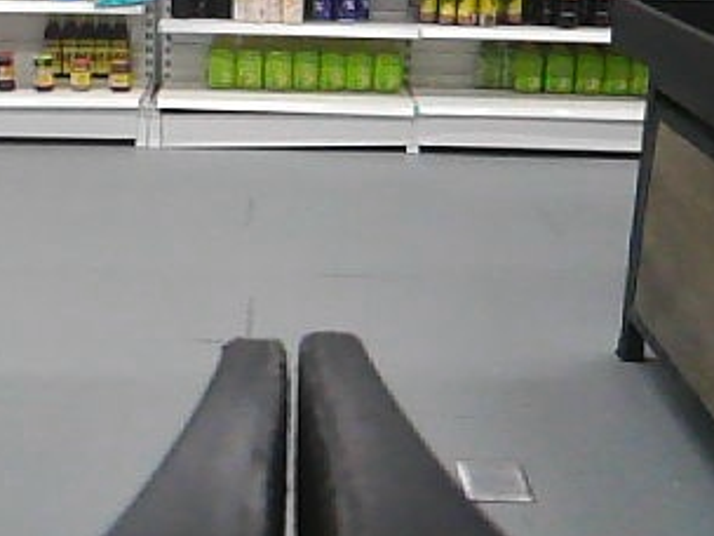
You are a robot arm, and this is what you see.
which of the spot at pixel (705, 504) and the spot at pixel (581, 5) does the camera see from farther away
Probably the spot at pixel (581, 5).
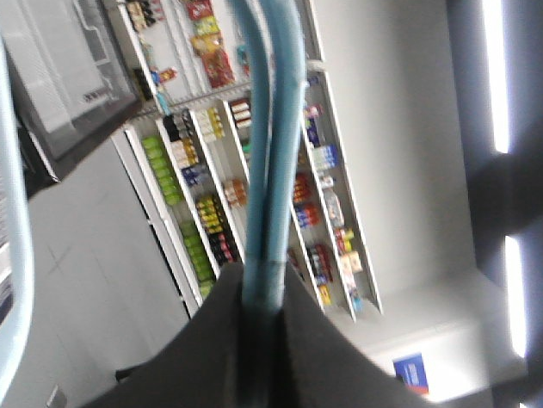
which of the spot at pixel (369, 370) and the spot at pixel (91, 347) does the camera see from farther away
Probably the spot at pixel (91, 347).
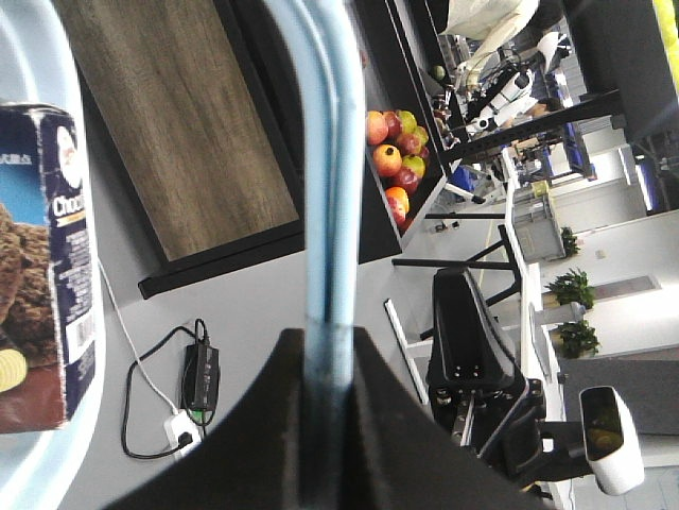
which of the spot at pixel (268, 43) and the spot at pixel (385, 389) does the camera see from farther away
Probably the spot at pixel (268, 43).
